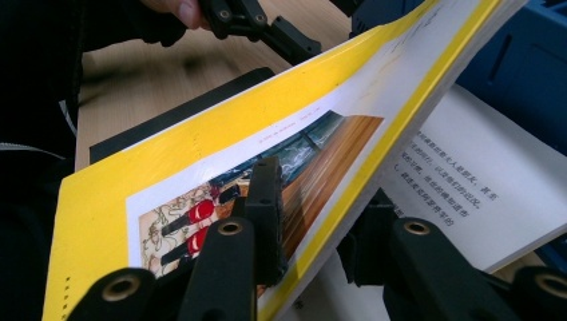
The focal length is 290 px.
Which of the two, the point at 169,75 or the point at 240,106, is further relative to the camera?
the point at 169,75

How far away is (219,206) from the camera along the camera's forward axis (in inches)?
4.64

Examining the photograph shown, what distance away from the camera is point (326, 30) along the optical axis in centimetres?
30.5

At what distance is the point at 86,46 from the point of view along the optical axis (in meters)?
0.289

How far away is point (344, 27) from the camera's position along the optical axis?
30.2 centimetres

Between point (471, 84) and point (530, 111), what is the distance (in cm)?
3.2

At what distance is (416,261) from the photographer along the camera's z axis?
5.8 centimetres

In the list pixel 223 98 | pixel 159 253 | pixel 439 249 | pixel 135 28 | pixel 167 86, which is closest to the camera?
pixel 439 249

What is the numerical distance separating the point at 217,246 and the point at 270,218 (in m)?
0.016

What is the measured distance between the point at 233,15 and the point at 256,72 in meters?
0.046

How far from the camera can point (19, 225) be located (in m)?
0.250

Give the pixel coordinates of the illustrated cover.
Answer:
(310,182)

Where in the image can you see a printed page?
[468,181]

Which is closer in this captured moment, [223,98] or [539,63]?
[539,63]

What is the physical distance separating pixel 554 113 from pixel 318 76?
0.106 meters

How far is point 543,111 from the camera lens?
4.96 inches

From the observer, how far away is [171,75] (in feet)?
1.032

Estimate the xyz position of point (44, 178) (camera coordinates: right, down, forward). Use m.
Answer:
(-0.257, 0.020, 0.312)

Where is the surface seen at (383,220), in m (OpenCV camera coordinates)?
(0.026, 0.015, 0.075)
